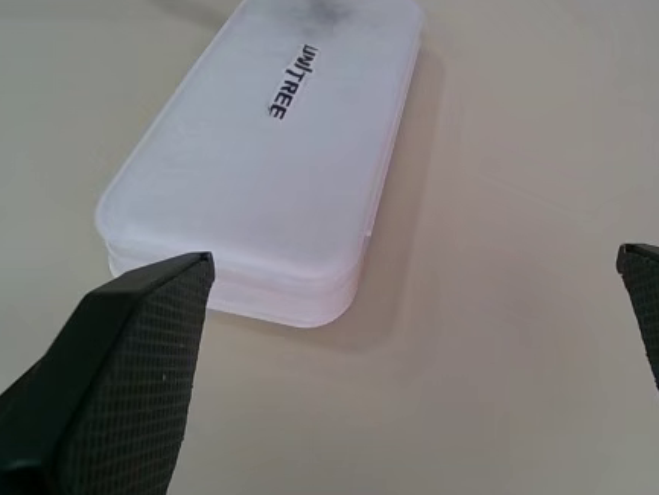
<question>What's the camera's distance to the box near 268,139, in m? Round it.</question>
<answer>0.18 metres</answer>
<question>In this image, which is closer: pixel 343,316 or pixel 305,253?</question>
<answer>Pixel 305,253</answer>
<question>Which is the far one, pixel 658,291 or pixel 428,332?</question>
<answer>Pixel 428,332</answer>
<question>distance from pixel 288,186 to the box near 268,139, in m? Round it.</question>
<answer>0.02 metres</answer>
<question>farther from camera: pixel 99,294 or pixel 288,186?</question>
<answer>Pixel 288,186</answer>
